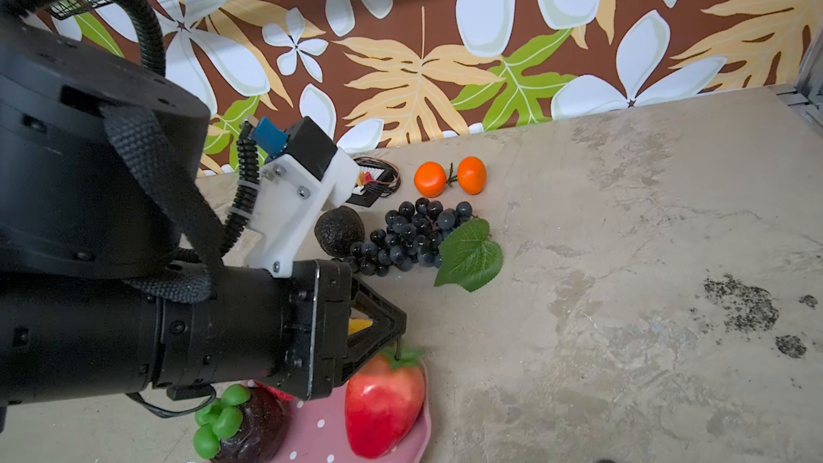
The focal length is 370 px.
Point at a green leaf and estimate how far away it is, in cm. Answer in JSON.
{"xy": [473, 258], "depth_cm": 38.6}
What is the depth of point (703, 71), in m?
0.521
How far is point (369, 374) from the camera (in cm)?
27.2
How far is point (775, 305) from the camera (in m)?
0.304
